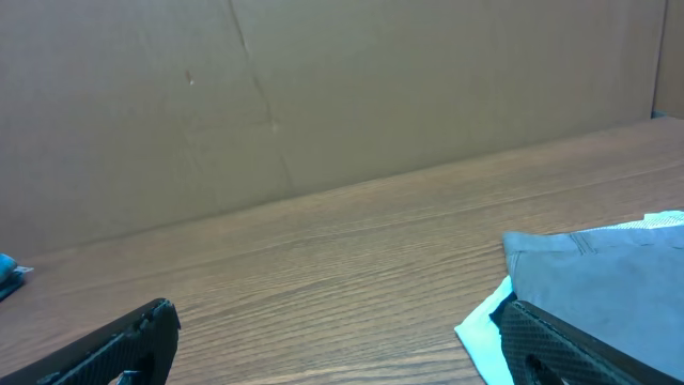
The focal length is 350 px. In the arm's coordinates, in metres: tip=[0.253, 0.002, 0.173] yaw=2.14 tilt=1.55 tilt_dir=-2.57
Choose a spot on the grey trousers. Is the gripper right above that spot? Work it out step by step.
Grey trousers: at (599, 272)
Spot straight below the gripper: below the picture
Gap right in the picture ≈ 0.190 m
Gap up in the picture ≈ 0.166 m
Picture right, in the arm's axes = (cos(yaw), sin(yaw)) = (cos(2.14), sin(2.14)) = (-0.539, 0.842)
Picture up, in the arm's axes = (-sin(yaw), cos(yaw)) = (-0.842, -0.539)
Move = gap right · picture right + gap up · picture up = 0.190 · (-0.539, 0.842) + 0.166 · (-0.842, -0.539) = (-0.242, 0.071) m
Target = tip + move = (0.253, 0.002) + (-0.242, 0.071) = (0.011, 0.073) m
Length of the move = √((-0.242)² + 0.071²) = 0.252 m
Lined up (within 0.02 m)? 0.252 ≥ 0.02, so no
